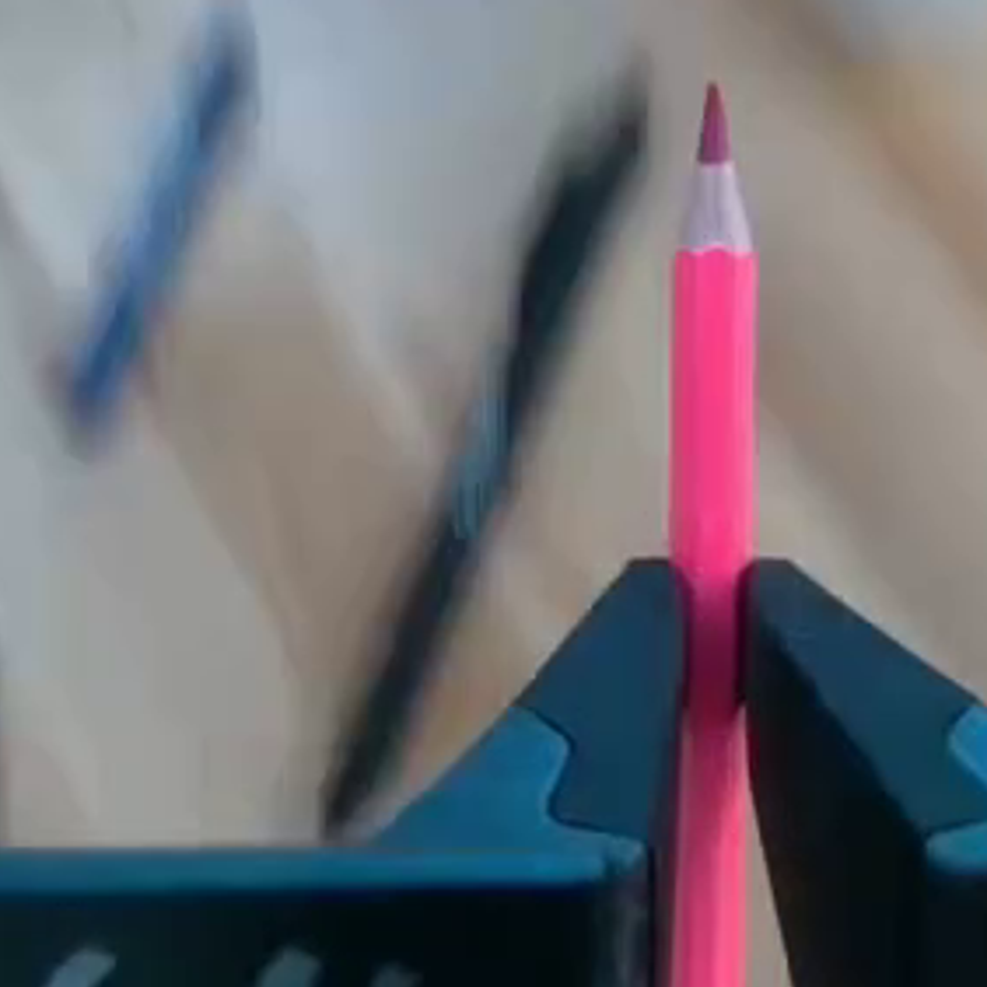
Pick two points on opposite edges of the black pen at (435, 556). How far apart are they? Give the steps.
Physical size ≈ 14.9 cm
Opposite edges: (325, 826), (632, 75)
Size in pixels = √((632 - 325)² + (826 - 75)²) = 811 px
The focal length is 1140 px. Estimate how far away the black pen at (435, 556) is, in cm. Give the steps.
Depth = focal length × physical size / size in pixels = 1140 × 14.9 / 811 = 20.9 cm
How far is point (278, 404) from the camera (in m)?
0.209
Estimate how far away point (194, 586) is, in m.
0.204
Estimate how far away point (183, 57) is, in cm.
22.0
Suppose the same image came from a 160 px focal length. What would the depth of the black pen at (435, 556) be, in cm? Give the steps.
Depth = focal length × physical size / size in pixels = 160 × 14.9 / 811 = 2.9 cm
